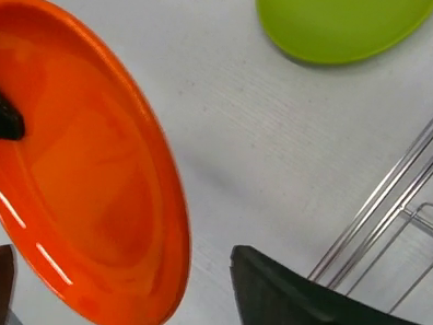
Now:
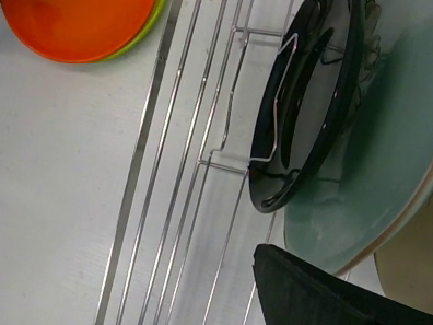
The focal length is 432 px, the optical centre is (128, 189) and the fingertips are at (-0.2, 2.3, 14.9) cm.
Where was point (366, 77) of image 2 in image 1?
out of view
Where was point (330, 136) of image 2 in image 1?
out of view
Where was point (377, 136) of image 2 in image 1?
out of view
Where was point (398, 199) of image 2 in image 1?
out of view
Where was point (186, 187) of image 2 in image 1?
[373, 230]
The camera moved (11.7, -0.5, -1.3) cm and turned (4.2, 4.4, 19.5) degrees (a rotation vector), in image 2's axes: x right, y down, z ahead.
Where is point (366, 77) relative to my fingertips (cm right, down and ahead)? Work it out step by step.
Same point in image 1: out of view, so can't triangulate
Depth: about 22.3 cm
Right of the camera: about 12.4 cm
Down from the camera: about -5.9 cm
From the fingertips = (right, down, depth) - fingertips = (12.4, -5.9, 22.3) - (-0.2, 2.3, 14.9) = (12.6, -8.2, 7.4) cm
Between the fingers? no
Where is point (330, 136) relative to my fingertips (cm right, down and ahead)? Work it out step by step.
Same point in image 1: out of view, so can't triangulate
Depth: about 20.6 cm
Right of the camera = (x - centre x) * depth / focal length = (330 - 128) * 20.6 / 432 = 9.6 cm
Down from the camera = (y - centre y) * depth / focal length = (136 - 189) * 20.6 / 432 = -2.5 cm
From the fingertips = (right, down, depth) - fingertips = (9.6, -2.5, 20.6) - (-0.2, 2.3, 14.9) = (9.8, -4.8, 5.7) cm
Between the fingers? no
